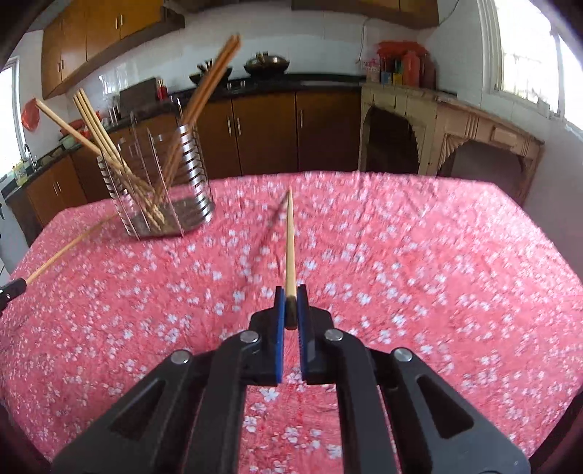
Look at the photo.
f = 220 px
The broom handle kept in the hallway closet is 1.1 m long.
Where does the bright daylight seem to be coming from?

Bright daylight comes in through windows at the sides of the room, most noticeably at the upper right.

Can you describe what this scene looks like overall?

It looks like a kitchen with a large table covered in a pinkish-red and white floral cloth. A wire holder with long wooden sticks or utensils stands toward the left, and black gripper fingers reach in from the bottom around another upright wooden stick. Dark wooden cabinets and a counter line the back wall.

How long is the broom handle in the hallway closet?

The broom handle in the hallway closet is 1.1 m long.

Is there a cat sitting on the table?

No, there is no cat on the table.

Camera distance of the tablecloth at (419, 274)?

8.1 in

